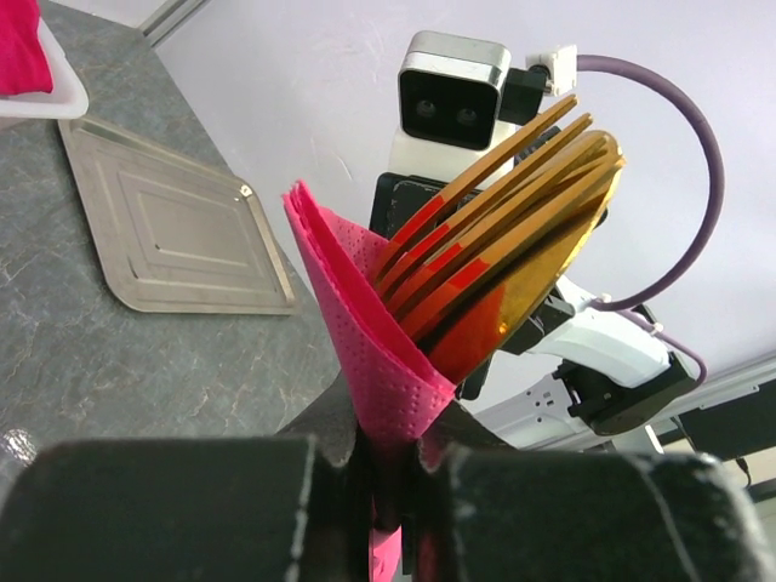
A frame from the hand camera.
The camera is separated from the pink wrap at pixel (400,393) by 81 mm.
